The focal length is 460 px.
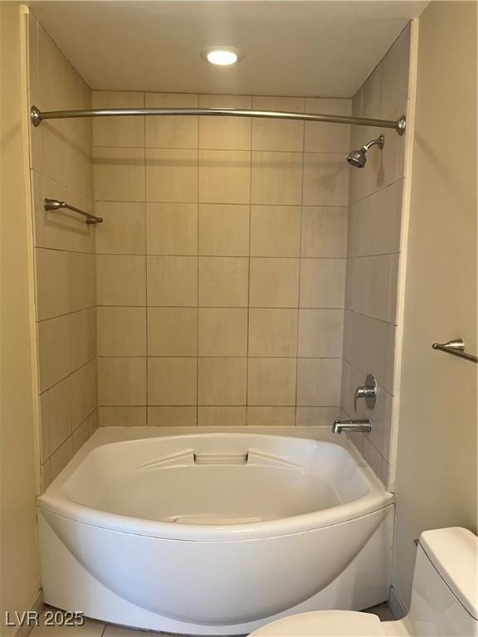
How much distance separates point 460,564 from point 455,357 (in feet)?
1.80

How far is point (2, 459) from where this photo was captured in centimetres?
151

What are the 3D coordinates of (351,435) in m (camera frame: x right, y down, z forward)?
(0.56, 0.59, 2.33)

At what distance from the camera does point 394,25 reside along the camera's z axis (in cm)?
167

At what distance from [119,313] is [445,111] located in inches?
68.9

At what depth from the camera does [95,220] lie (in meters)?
2.26

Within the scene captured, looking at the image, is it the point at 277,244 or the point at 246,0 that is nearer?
the point at 246,0

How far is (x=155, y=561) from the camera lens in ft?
5.29

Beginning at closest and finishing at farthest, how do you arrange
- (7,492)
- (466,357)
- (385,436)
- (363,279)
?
1. (466,357)
2. (7,492)
3. (385,436)
4. (363,279)

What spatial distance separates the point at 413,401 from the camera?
167 centimetres

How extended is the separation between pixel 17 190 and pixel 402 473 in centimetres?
173

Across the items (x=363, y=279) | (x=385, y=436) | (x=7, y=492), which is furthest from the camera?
(x=363, y=279)

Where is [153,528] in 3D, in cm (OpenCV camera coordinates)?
(-29, 72, 160)

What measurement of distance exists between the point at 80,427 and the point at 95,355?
1.34 ft

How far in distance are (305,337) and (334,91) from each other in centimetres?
126

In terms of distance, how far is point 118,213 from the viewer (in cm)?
241

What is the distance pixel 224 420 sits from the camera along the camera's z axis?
8.38ft

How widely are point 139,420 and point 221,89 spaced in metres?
1.77

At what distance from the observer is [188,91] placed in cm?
235

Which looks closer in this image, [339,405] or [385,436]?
[385,436]

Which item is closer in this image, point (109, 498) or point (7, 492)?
point (7, 492)

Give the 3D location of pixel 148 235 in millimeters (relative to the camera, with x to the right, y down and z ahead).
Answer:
(-472, -433, 2432)

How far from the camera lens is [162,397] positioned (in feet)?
8.27
